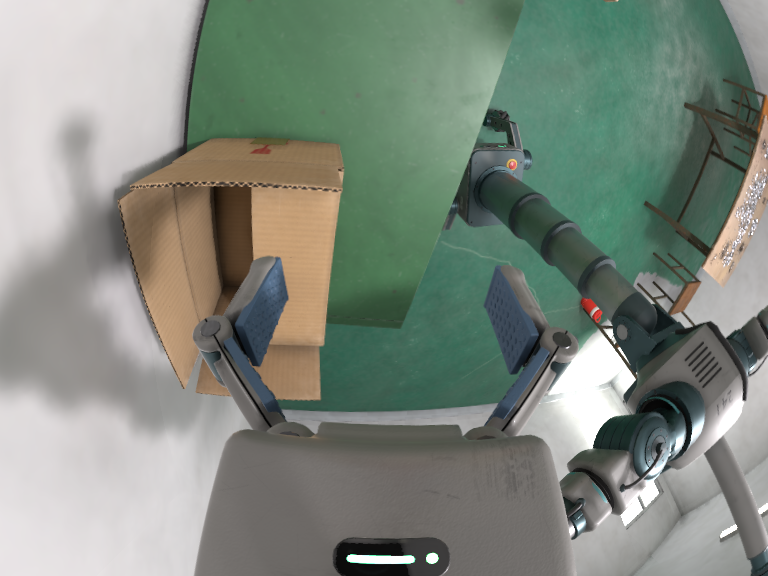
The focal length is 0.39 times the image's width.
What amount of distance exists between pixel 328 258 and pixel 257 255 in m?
0.087

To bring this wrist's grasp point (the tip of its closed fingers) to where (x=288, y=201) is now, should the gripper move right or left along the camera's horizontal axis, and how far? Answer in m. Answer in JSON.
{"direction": "left", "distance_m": 0.105}

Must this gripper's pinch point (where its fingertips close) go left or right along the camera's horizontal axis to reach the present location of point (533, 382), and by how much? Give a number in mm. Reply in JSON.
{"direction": "right", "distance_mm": 43}

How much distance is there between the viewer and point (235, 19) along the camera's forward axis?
0.825 feet

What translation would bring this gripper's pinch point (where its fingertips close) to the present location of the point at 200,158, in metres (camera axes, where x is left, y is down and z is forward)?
(0.203, -0.139, 0.127)

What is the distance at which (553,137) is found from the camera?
51.42 inches

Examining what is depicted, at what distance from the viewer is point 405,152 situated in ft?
1.405

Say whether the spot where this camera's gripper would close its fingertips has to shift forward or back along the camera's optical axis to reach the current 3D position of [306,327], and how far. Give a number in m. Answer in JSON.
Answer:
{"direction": "forward", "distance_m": 0.286}

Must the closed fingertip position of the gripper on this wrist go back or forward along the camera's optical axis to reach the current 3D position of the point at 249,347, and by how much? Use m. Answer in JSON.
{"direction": "back", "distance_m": 0.036}

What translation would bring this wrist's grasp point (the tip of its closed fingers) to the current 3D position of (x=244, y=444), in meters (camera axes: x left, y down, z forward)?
(0.029, 0.034, -0.087)

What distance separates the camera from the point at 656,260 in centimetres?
215.8

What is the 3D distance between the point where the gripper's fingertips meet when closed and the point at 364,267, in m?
0.417

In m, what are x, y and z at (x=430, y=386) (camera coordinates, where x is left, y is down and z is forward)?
(-0.419, 0.887, 2.567)

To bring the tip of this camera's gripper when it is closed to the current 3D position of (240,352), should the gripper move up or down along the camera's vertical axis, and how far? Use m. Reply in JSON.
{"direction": "down", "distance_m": 0.023}

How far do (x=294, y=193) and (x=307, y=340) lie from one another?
0.756 ft

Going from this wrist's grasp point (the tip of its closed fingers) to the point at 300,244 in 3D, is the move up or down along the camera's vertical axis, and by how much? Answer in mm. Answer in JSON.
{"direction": "up", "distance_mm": 48}

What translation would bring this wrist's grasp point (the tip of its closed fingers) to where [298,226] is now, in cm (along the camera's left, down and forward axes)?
(9.8, -6.6, 18.7)

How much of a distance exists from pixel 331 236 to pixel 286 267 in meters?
0.070

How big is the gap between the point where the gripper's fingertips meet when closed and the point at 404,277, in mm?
447

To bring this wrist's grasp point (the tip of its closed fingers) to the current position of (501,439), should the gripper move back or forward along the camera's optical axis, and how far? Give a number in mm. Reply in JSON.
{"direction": "back", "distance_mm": 82}
